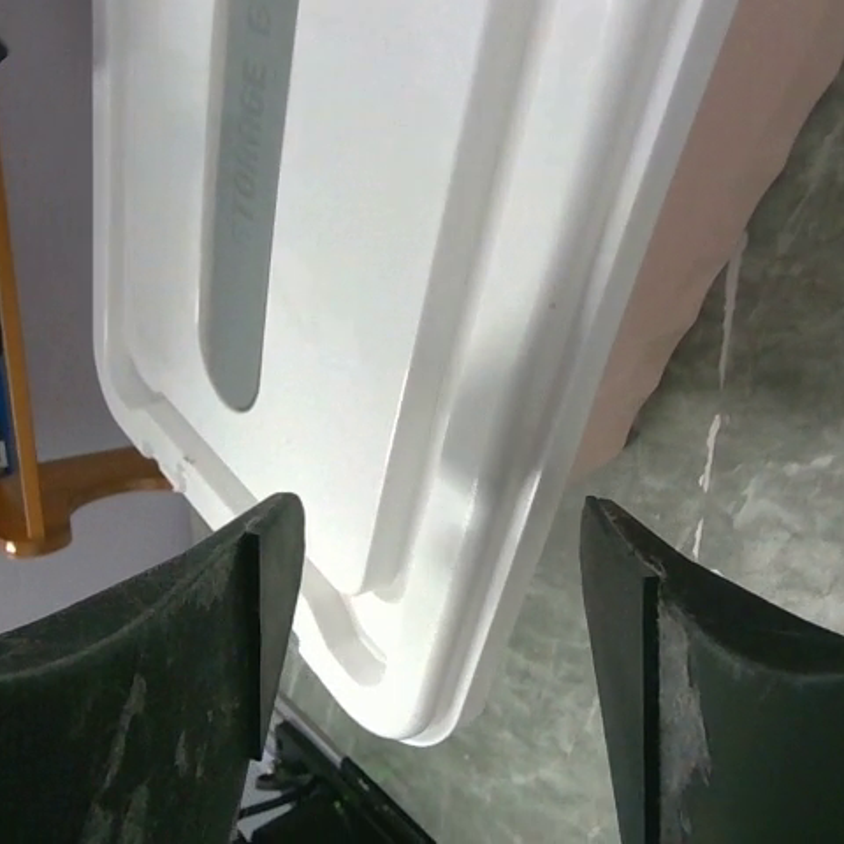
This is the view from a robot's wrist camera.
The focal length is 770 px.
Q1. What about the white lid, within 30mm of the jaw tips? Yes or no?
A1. No

